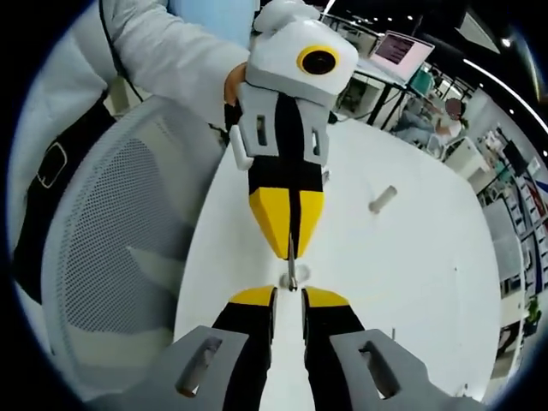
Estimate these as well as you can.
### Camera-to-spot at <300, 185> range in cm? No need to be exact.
12 cm

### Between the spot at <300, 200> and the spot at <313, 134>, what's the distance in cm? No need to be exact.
6 cm

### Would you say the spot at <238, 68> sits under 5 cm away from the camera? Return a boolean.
false

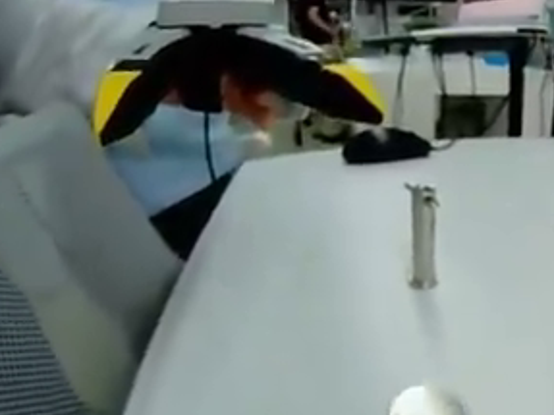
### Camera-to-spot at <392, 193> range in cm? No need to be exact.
38 cm

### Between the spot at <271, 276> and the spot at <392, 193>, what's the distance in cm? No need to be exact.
17 cm

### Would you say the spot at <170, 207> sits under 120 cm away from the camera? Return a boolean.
true

